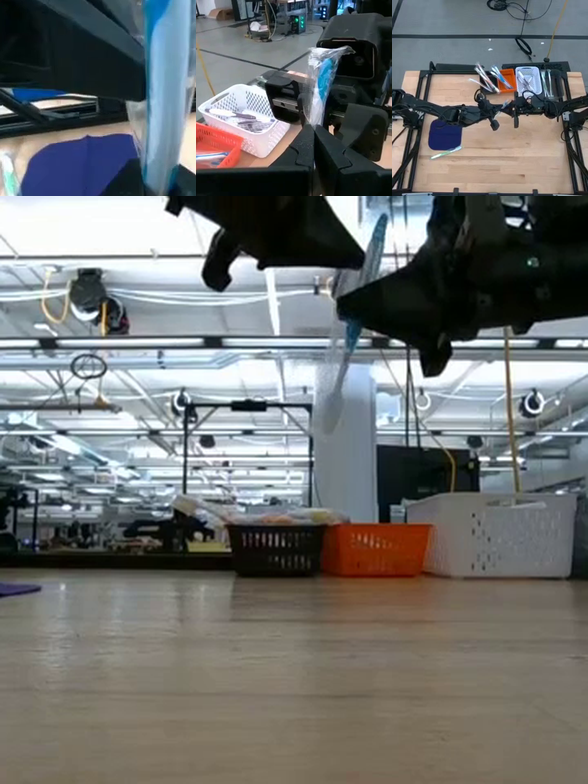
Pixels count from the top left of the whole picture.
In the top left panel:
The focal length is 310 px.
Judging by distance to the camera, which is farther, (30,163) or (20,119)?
(20,119)

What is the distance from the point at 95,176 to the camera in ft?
1.49

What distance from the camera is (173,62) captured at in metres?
0.07

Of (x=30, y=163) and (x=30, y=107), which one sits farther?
(x=30, y=107)

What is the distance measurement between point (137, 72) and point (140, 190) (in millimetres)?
29

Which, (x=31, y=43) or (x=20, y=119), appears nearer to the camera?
(x=31, y=43)

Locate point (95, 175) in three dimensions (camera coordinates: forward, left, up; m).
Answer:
(0.455, 0.002, -0.113)

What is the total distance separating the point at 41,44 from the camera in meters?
0.10

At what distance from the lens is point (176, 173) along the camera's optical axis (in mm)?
84

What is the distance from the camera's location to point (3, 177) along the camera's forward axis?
0.49 m

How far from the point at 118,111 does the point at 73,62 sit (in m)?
0.52

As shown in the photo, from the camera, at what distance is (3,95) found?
58.8cm

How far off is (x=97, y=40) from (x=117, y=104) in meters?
0.53

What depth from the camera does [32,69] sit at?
0.345ft

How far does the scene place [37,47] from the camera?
9.9 centimetres

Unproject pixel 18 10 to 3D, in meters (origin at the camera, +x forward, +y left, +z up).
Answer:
(0.098, 0.024, 0.026)
